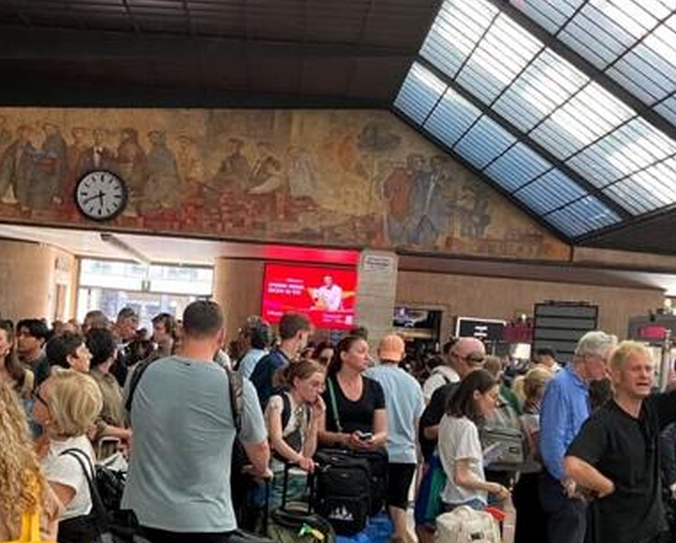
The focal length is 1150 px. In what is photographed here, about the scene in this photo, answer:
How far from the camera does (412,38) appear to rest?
72.0 ft

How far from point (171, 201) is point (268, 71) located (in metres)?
3.66

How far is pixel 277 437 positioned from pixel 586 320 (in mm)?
16463

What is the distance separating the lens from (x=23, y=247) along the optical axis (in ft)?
100

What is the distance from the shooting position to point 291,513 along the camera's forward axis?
19.8ft

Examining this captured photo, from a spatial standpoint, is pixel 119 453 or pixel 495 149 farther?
pixel 495 149

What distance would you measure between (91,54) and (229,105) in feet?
15.9

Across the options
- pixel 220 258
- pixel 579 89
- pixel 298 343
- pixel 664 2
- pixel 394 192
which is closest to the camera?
pixel 298 343

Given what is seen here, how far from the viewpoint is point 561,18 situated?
19863 mm

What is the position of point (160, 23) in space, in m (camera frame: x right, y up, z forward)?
(-3.27, 4.55, 21.41)

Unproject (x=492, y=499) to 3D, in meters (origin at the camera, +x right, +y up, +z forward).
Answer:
(1.10, -1.63, 8.26)

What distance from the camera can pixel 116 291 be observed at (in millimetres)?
38278

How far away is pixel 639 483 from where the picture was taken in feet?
17.3

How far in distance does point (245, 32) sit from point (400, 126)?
19.9 feet

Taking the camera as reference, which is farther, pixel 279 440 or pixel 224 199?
pixel 224 199

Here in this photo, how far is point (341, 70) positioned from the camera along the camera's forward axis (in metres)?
24.2

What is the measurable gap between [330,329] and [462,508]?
21229 mm

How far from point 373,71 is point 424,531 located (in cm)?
1740

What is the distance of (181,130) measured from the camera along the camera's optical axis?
2594cm

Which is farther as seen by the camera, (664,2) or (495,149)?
(495,149)

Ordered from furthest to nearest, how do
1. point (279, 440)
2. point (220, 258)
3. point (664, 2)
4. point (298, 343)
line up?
point (220, 258)
point (664, 2)
point (298, 343)
point (279, 440)

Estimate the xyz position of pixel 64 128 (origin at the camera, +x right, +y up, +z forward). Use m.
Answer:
(-6.07, 3.18, 25.51)

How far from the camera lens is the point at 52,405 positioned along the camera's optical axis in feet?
12.6
